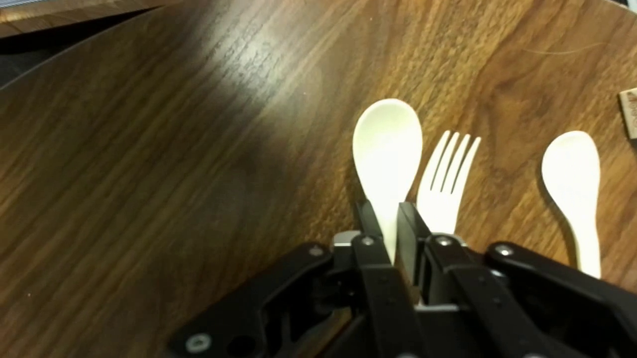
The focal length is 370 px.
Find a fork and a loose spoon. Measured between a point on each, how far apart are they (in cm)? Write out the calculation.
Fork: pixel (439, 214), depth: about 20.0 cm
Loose spoon: pixel (573, 171), depth: about 21.8 cm
Offset in the image plane: about 8.9 cm
Depth offset = 21.8 - 20.0 = 1.8 cm
Straight-line distance = sqrt(offset in the image plane^2 + depth offset^2) = sqrt(8.9^2 + 1.8^2) = 9.1 cm
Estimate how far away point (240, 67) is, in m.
0.186
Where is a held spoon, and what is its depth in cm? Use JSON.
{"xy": [387, 143], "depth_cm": 18.5}
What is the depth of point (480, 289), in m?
0.095
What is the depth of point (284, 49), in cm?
19.1
